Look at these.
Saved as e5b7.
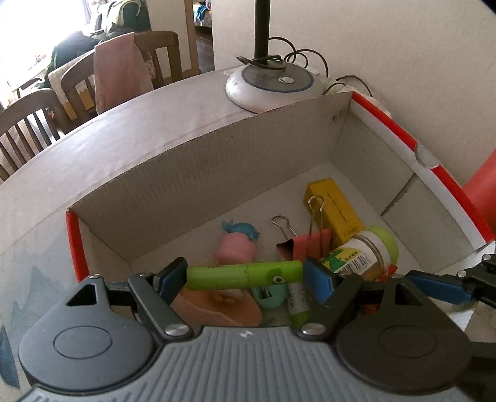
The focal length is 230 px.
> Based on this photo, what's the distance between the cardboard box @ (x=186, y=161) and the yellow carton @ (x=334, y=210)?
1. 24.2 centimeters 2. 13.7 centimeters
2
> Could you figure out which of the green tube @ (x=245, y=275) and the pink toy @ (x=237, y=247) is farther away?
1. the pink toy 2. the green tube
1
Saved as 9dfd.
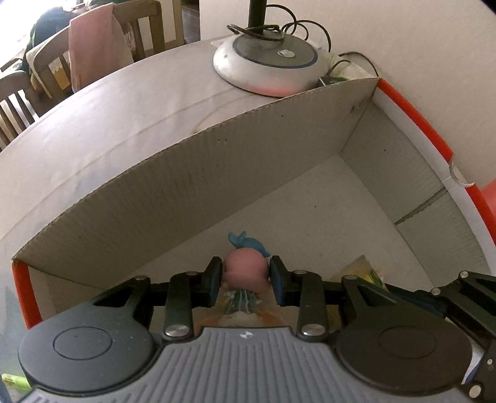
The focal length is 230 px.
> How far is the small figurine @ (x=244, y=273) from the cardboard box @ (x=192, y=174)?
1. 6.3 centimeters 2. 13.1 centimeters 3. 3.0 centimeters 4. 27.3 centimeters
1
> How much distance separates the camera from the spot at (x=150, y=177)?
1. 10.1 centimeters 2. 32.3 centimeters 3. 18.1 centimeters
1
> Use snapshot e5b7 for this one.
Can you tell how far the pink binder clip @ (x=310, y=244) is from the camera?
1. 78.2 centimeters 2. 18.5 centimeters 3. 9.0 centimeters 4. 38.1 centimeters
2
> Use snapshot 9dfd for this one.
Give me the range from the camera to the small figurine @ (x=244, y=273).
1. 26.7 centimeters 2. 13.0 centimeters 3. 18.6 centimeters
2
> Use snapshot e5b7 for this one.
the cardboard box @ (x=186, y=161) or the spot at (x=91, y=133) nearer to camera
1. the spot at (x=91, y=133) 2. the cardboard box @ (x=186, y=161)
2
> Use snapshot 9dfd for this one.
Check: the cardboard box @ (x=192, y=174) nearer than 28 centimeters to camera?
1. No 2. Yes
2
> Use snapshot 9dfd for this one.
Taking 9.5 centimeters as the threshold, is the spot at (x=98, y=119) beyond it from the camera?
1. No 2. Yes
2
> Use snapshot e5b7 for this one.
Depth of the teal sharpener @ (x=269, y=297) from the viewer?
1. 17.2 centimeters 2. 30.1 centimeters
1
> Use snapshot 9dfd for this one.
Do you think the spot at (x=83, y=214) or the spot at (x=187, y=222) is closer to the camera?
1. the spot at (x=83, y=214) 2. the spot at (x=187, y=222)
1
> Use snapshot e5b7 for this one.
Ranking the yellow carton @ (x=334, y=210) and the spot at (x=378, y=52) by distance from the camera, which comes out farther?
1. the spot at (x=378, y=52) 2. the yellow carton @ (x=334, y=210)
1
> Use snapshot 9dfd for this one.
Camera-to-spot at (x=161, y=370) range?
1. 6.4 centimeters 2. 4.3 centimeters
2
